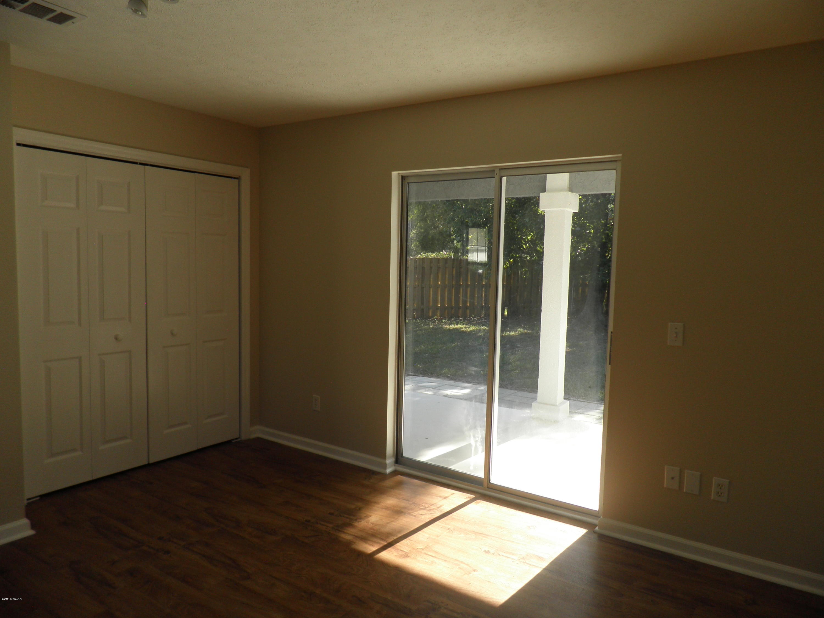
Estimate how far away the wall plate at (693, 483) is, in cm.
289.1
